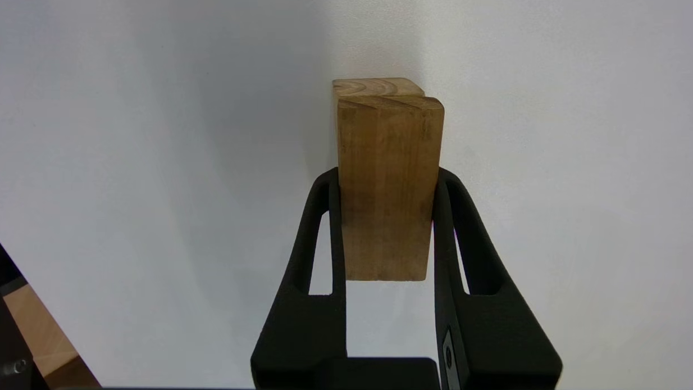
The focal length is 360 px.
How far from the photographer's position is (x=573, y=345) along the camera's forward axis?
0.872 ft

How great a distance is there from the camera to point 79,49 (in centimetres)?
14.5

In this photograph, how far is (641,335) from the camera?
0.270 metres

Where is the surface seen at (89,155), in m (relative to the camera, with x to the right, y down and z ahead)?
(-0.116, -0.018, 0.163)

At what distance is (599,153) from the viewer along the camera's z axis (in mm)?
197

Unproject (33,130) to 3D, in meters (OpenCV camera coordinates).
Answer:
(-0.135, -0.028, 0.156)

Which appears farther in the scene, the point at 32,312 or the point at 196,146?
the point at 32,312

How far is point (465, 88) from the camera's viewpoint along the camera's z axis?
171 millimetres

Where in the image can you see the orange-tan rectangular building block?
(386, 182)

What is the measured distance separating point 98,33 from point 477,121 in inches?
6.66

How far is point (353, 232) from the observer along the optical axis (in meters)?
0.143

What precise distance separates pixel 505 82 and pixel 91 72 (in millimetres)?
182

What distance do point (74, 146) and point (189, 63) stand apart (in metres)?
0.065

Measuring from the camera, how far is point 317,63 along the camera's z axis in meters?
0.158

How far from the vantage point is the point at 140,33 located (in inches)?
5.71

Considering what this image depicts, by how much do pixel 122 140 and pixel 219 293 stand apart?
95mm

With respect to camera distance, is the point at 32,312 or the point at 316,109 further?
the point at 32,312

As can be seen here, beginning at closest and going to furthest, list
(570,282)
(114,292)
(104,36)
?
(104,36) → (114,292) → (570,282)
